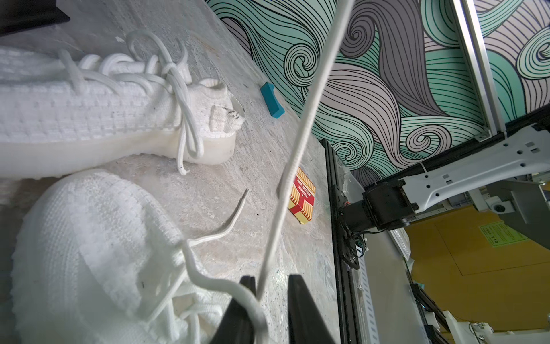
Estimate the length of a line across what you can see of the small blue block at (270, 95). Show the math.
Actual span ≈ 8.3 cm
Edge pixels: (265, 83), (279, 116)
Apparent span = √((279 − 265)² + (116 − 83)²) = 36 px
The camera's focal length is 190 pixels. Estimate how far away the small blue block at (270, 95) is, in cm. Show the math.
Distance = focal length × actual span ÷ apparent span = 190 × 8.3 ÷ 36 = 43.8 cm
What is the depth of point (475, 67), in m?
0.493
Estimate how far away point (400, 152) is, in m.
0.710
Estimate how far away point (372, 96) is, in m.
0.605
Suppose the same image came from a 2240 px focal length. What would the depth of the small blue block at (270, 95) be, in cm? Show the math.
Distance = focal length × actual span ÷ apparent span = 2240 × 8.3 ÷ 36 = 516.4 cm
